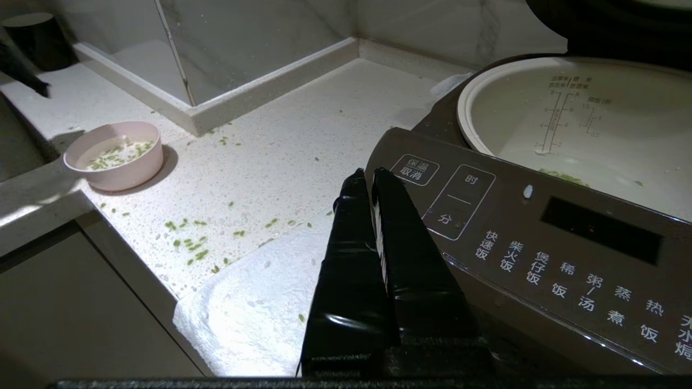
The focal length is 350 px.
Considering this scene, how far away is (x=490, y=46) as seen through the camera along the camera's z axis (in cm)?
60.7

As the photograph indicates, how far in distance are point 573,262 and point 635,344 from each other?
33mm

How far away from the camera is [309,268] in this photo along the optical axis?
370mm

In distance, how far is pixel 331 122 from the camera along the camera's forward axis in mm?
591

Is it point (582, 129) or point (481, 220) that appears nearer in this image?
point (481, 220)

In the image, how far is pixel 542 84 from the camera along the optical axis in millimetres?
350

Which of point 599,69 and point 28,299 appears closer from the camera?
point 599,69

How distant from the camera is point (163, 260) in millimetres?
393

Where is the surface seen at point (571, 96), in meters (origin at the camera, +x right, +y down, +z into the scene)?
(0.229, -0.106, 0.358)

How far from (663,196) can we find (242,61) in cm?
58.7

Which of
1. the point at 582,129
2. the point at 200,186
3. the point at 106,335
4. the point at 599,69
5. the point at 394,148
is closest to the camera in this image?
the point at 394,148

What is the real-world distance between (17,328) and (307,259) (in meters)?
0.49

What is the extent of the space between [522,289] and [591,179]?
0.31 m

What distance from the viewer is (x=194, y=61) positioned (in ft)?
1.72

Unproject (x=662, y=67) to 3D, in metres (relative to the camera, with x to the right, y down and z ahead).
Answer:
(0.280, -0.118, 0.312)

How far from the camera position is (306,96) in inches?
25.98

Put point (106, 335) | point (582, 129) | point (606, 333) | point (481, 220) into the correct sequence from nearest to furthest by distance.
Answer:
point (606, 333) < point (481, 220) < point (582, 129) < point (106, 335)

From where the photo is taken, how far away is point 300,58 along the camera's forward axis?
0.68 metres

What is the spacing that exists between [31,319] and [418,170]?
25.71 inches

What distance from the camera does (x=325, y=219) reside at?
0.42 m

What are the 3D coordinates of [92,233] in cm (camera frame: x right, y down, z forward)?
(-38.9, 5.0, 53.2)

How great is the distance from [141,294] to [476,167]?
2.265 feet

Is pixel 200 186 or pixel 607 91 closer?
pixel 607 91
